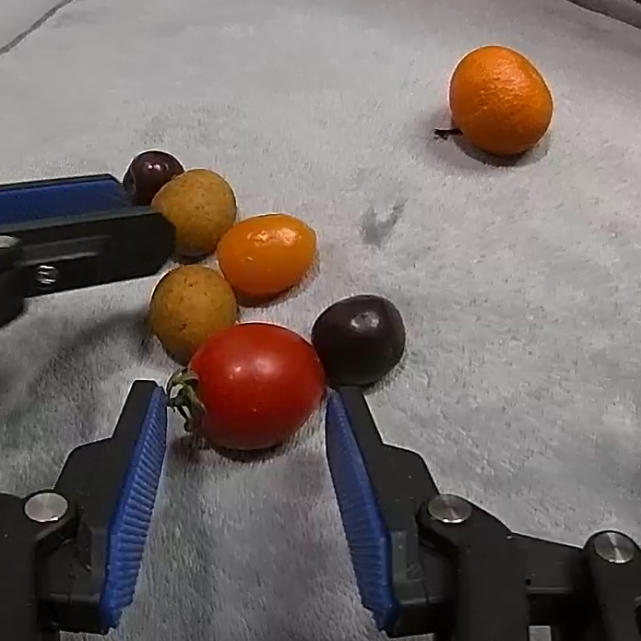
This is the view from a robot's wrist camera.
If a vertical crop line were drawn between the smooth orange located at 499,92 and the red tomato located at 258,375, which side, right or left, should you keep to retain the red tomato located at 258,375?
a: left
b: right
a: left
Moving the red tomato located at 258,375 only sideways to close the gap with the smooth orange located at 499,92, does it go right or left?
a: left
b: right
b: right
